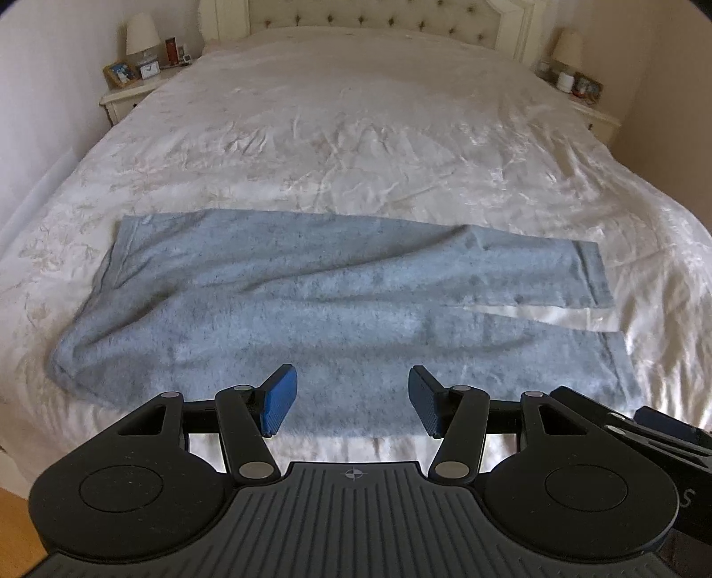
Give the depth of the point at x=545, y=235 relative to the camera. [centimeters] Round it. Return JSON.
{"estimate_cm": 52}
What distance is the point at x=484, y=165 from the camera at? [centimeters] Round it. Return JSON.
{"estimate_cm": 63}
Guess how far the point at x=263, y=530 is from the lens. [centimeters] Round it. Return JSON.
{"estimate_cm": 4}
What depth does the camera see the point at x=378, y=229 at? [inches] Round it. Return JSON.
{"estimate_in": 19}
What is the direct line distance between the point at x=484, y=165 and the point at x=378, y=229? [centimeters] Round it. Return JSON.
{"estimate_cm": 34}
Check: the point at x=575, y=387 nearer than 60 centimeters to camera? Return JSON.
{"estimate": true}
